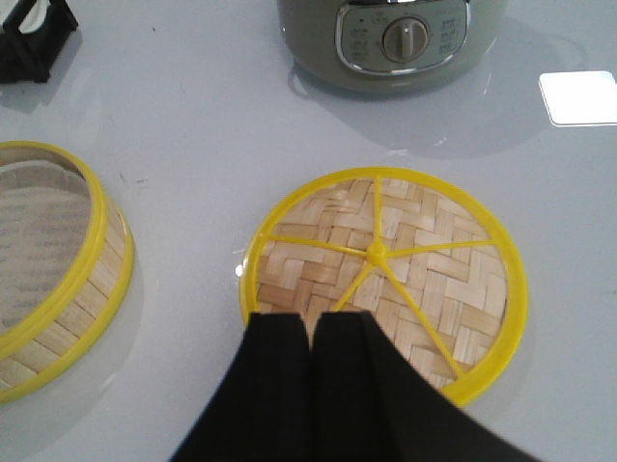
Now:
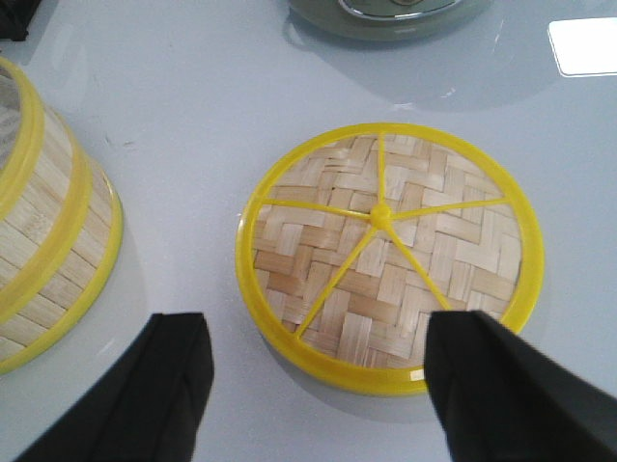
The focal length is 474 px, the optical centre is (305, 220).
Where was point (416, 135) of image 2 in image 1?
[410, 179]
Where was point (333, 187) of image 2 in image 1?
[332, 226]
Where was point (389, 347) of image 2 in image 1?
hidden
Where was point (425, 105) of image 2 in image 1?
[418, 152]
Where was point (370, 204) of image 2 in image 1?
[366, 243]
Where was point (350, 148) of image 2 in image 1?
[348, 190]
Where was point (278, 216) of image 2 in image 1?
[281, 252]
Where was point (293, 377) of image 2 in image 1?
hidden
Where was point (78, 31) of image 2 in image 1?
[96, 75]
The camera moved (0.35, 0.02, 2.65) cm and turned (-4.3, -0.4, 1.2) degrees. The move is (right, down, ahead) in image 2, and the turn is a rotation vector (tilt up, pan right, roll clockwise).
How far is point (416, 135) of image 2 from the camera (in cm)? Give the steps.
Match in image 1: (410, 179)
Lens distortion: small
Corrected for the turn = (410, 179) rotated by (4.3, 0.4, -1.2) degrees = (413, 141)
Disparity in y = 141 - 135 = 6 px, too small to triangulate
Depth by eye ≈ 39.4 cm
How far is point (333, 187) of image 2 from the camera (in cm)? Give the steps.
Match in image 1: (332, 226)
Lens distortion: small
Corrected for the turn = (332, 226) rotated by (4.3, 0.4, -1.2) degrees = (335, 190)
Disparity in y = 190 - 187 = 3 px, too small to triangulate
Depth by eye ≈ 36.1 cm
